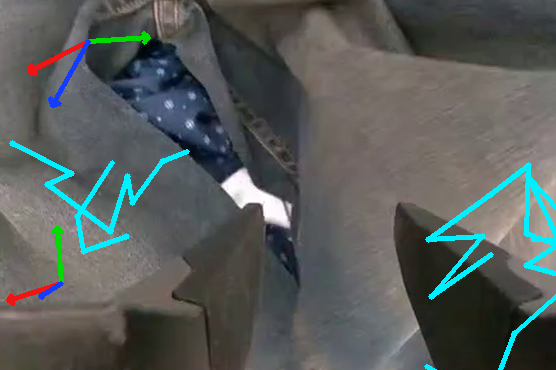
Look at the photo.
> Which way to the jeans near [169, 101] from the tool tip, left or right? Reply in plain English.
To line up with the jeans near [169, 101], the gripper must shift left.
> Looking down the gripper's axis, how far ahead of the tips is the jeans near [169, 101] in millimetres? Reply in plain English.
Depth-wise, along the approach, the jeans near [169, 101] lies in front of the fingers by 135 mm.
